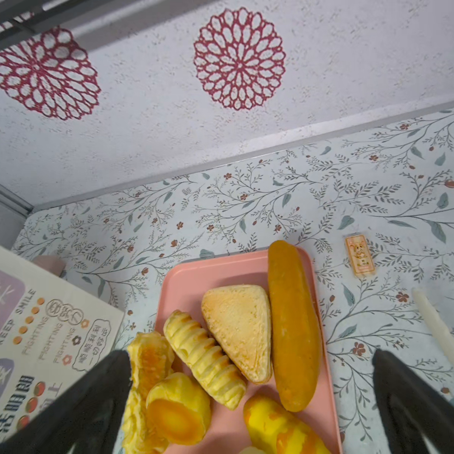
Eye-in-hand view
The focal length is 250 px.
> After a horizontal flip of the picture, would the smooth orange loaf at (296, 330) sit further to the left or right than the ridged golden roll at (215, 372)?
Left.
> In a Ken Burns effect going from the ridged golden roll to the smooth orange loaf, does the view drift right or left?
Right.
